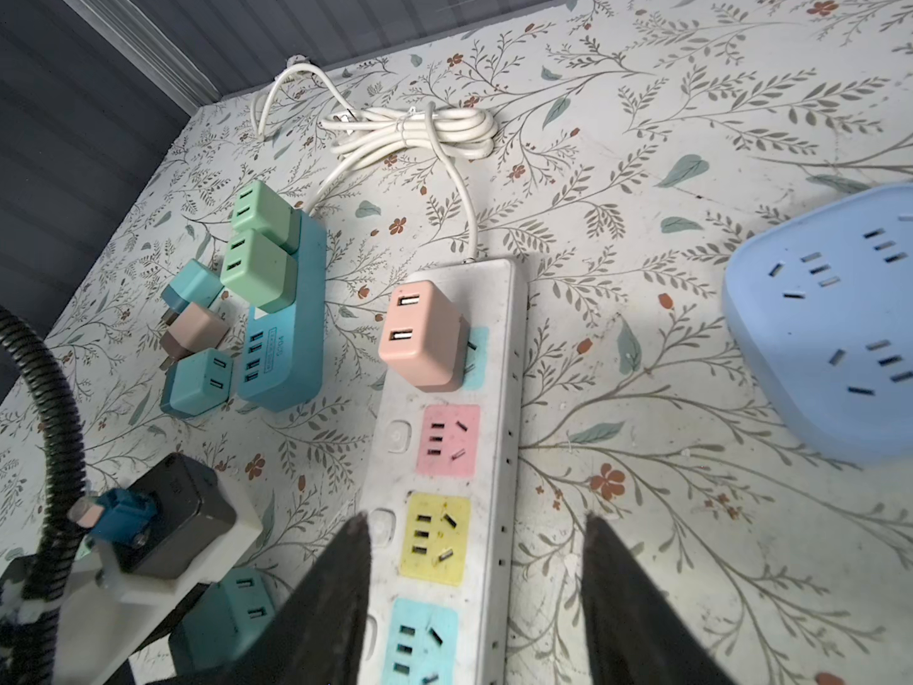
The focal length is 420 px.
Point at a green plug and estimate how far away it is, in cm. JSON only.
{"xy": [264, 213], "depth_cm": 32.1}
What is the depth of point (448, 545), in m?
0.196
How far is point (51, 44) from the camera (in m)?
0.564
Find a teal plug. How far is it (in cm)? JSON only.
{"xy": [197, 376], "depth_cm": 33.5}
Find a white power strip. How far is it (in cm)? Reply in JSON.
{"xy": [436, 623], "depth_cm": 18.4}
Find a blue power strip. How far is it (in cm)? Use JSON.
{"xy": [285, 336], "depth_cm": 30.6}
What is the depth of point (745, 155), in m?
0.256
